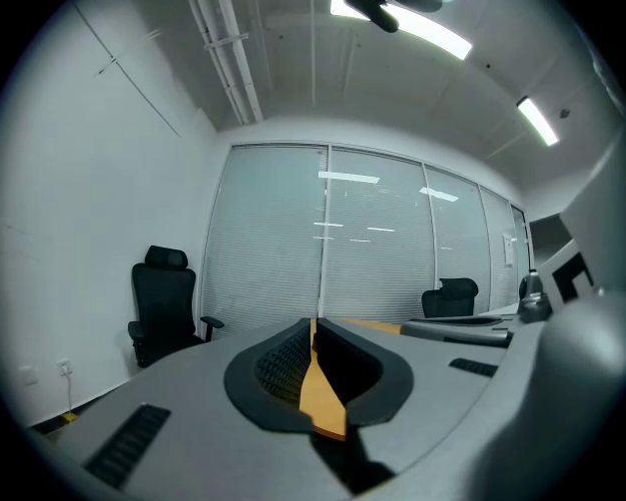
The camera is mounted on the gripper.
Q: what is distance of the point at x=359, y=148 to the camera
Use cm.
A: ~133.9 cm.
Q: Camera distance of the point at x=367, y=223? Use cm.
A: ~126.0 cm.
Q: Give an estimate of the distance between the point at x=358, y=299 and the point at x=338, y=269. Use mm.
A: ~298 mm.
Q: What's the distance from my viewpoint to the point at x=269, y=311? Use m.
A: ~1.140 m.
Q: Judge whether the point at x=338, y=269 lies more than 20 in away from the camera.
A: Yes.
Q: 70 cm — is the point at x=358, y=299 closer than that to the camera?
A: No.
